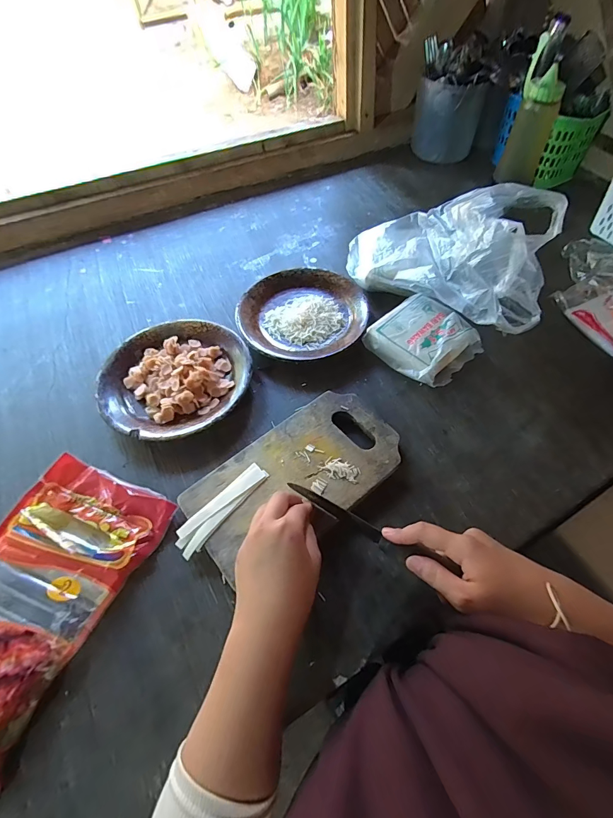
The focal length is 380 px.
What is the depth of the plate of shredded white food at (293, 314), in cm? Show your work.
Edges: (235, 315), (369, 315)
Physical span: about 19.9 cm
Apparent span = 369 - 235 = 134 px
Distance = focal length * physical span / apparent span = 380 * 19.9 / 134 = 56.4 cm
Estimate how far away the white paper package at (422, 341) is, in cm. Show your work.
Edges: (379, 318), (450, 381)
Physical span: about 13.1 cm
Apparent span = sqrt((450 - 379)^2 + (381 - 318)^2) = 95 px
Distance = focal length * physical span / apparent span = 380 * 13.1 / 95 = 52.4 cm
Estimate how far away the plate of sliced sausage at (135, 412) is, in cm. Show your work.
Edges: (95, 381), (250, 380)
Physical span: about 20.0 cm
Apparent span = sqrt((250 - 95)^2 + (381 - 380)^2) = 155 px
Distance = focal length * physical span / apparent span = 380 * 20.0 / 155 = 49.0 cm
